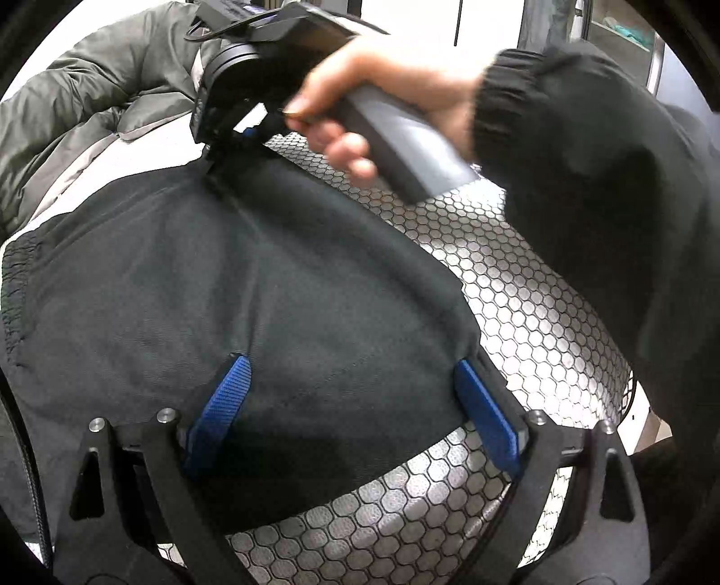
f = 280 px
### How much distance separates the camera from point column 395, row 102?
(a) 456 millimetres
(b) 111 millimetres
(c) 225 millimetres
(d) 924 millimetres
(b)

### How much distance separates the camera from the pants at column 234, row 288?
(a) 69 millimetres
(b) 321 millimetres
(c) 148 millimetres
(c)

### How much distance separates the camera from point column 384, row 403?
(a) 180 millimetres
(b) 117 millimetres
(b)

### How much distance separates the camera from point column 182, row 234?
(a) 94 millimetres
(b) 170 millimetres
(b)

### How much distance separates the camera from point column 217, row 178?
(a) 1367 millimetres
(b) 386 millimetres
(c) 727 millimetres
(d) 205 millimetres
(d)

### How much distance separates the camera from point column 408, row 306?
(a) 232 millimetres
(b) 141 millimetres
(b)

